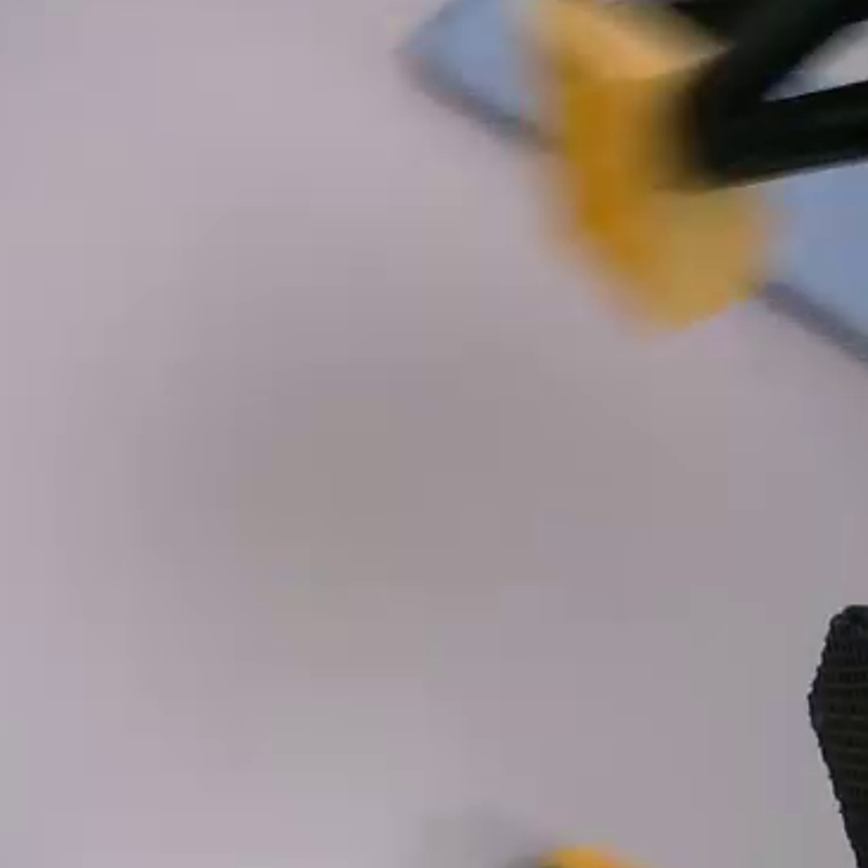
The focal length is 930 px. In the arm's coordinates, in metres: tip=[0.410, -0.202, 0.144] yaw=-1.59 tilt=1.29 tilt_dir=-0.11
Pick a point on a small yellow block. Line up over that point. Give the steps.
Small yellow block: at (684, 243)
Where the gripper would land: below the picture
Gap right in the picture ≈ 0.038 m
Gap up in the picture ≈ 0.057 m
Picture right, in the arm's axes = (cos(yaw), sin(yaw)) = (cos(-1.59), sin(-1.59)) = (-0.019, -1.000)
Picture up, in the arm's axes = (-sin(yaw), cos(yaw)) = (1.000, -0.019)
Move = gap right * picture right + gap up * picture up = 0.038 * (-0.019, -1.000) + 0.057 * (1.000, -0.019) = (0.056, -0.039) m
Target = tip + move = (0.410, -0.202) + (0.056, -0.039) = (0.466, -0.241) m
Length of the move = sqrt(0.056^2 + (-0.039)^2) = 0.068 m
Already lined up (within 0.02 m)? 0.068 >= 0.02, so no
